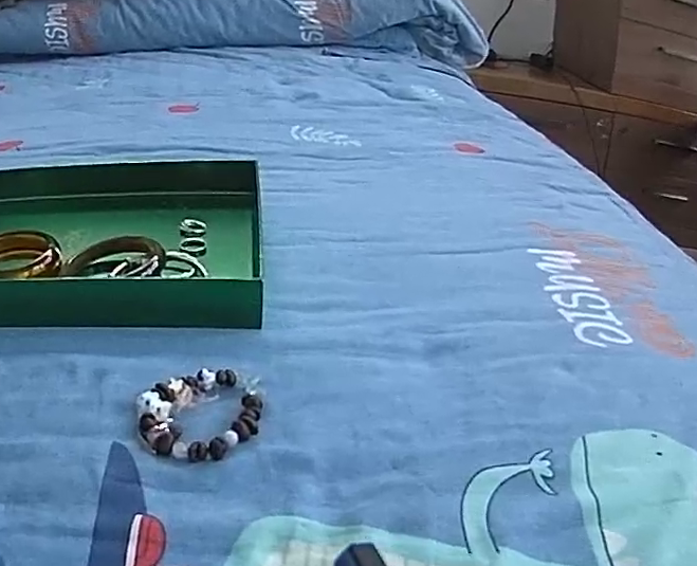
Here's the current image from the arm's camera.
Operator: Tell me if the spot at pixel (475, 238) is beyond 30 centimeters from the camera.
A) No
B) Yes
Robot: B)
Operator: I'm trying to figure out if the spot at pixel (69, 10) or the spot at pixel (257, 539) is closer to the camera. Which?
A) the spot at pixel (257, 539)
B) the spot at pixel (69, 10)
Robot: A)
Operator: How far is the spot at pixel (2, 489) from where the picture was taken?
A) 271.9 centimeters
B) 124.7 centimeters
C) 26.2 centimeters
D) 57.2 centimeters
Robot: C)
Operator: Could you figure out which of the spot at pixel (629, 143) and the spot at pixel (309, 384) is farther away?
A) the spot at pixel (629, 143)
B) the spot at pixel (309, 384)
Robot: A)
Operator: Compute the depth of the spot at pixel (117, 408) in camera coordinates.
A) 20.0 centimeters
B) 31.8 centimeters
Robot: B)
